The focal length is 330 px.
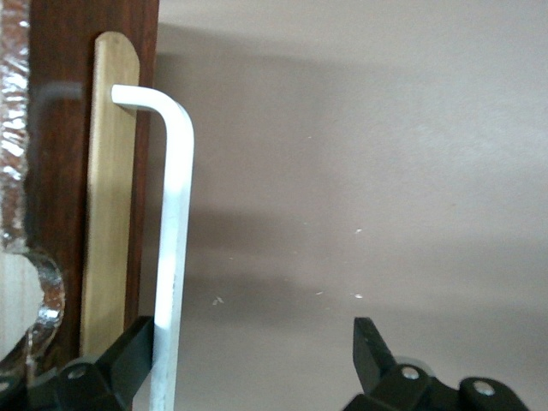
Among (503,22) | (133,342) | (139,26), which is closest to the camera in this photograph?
(133,342)

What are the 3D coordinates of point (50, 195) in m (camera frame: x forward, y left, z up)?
(0.117, 0.080, 0.005)

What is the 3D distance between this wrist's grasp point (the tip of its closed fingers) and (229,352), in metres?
0.15

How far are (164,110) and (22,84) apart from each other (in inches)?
1.79

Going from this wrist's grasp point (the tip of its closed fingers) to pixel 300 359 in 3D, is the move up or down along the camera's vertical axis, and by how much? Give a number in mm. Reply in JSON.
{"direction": "down", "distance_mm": 69}

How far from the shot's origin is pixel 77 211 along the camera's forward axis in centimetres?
13.1

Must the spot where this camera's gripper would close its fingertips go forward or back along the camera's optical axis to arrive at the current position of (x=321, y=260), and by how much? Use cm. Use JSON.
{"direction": "forward", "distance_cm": 11.5}

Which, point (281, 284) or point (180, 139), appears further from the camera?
point (281, 284)

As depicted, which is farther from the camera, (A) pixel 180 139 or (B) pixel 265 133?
(B) pixel 265 133

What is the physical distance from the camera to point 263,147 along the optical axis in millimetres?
279

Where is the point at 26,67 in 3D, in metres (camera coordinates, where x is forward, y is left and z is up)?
(0.103, 0.078, 0.045)

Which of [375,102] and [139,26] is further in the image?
[375,102]

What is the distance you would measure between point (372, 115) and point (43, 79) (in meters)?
0.22

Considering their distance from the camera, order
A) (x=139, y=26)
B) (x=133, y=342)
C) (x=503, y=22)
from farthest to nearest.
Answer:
1. (x=503, y=22)
2. (x=139, y=26)
3. (x=133, y=342)

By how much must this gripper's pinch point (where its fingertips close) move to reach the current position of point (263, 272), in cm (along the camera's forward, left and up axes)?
(12.3, 0.1, 0.7)

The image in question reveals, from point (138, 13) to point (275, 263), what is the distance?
0.20 m

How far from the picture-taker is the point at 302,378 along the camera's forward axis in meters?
0.29

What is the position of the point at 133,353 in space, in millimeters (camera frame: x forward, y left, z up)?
(124, 54, -54)

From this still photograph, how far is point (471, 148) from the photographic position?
255mm

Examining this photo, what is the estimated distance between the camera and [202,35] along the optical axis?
0.28 m

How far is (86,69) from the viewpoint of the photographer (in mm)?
128

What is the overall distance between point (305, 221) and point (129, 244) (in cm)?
15.2

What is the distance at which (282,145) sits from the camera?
0.907 feet

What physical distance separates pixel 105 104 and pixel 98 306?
0.09 meters

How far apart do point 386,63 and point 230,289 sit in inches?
8.95

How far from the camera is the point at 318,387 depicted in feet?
0.94

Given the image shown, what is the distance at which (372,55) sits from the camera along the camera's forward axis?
0.855 ft
